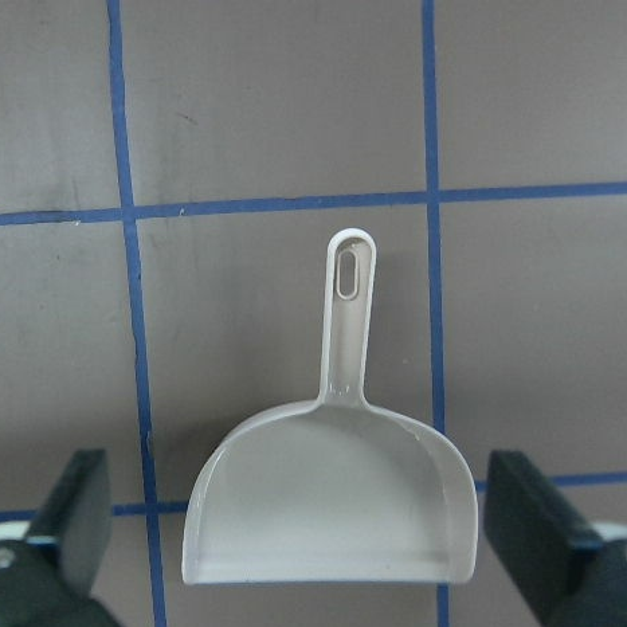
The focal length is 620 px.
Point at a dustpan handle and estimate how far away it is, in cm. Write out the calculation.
Location: (351, 267)
Endpoints: (340, 404), (353, 229)
Apparent size = √((353 - 340)² + (404 - 229)²) = 175 px
Real size ≈ 13.5 cm
Depth = focal length × real size / apparent size = 620 × 13.5 / 175 = 47.8 cm
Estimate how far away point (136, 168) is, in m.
0.475
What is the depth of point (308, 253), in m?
0.483
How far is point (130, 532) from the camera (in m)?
0.495
